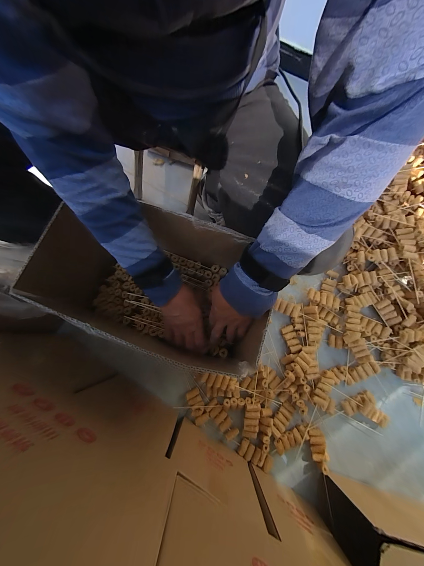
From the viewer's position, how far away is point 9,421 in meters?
0.225

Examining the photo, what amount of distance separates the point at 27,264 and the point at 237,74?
40.9 cm

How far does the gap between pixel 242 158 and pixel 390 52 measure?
8.93 inches

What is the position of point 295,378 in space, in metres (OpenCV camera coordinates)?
(0.222, 0.255, 0.552)

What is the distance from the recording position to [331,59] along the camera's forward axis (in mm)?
175

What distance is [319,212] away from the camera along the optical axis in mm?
214

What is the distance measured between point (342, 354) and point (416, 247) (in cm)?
36.1

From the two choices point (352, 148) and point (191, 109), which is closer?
point (352, 148)

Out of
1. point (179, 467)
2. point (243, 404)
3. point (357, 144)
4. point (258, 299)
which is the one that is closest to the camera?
point (357, 144)

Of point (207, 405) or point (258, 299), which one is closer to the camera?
point (258, 299)

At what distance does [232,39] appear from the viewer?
255 mm

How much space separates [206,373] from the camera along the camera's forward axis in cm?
56.1

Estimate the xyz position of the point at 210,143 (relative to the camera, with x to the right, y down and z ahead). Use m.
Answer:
(-0.001, -0.233, 0.355)

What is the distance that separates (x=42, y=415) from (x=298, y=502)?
1.906 feet

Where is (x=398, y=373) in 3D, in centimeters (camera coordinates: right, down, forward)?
(53.4, 25.8, 59.1)

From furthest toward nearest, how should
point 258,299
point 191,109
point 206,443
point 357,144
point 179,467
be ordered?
point 206,443 → point 179,467 → point 191,109 → point 258,299 → point 357,144

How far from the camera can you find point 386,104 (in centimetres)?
16.0

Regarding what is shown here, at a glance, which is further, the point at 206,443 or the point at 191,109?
the point at 206,443

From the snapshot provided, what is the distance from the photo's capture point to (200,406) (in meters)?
0.555

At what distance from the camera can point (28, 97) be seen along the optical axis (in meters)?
0.196

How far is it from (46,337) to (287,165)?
0.624 meters

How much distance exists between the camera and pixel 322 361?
0.623 meters

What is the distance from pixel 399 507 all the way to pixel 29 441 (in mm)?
759
